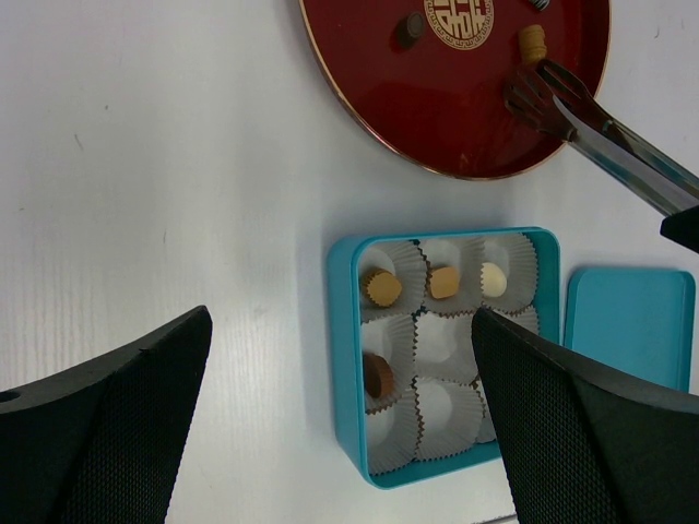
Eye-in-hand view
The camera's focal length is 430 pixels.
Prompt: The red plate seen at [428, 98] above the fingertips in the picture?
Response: Yes.

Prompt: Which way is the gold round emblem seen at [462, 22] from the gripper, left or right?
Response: Going by the photo, right.

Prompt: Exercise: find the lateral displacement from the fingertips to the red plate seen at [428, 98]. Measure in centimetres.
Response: From here, 7.0 centimetres to the right.

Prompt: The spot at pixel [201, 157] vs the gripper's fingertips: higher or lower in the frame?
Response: In the frame, the spot at pixel [201, 157] appears higher than the gripper's fingertips.

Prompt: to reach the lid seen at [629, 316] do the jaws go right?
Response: Yes.

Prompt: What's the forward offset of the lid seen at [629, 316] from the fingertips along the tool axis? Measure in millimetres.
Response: 167 millimetres or so.

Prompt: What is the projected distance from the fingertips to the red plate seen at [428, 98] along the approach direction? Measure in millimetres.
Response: 251 millimetres or so.

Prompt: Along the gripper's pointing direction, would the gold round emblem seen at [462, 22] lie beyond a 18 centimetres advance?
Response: Yes.

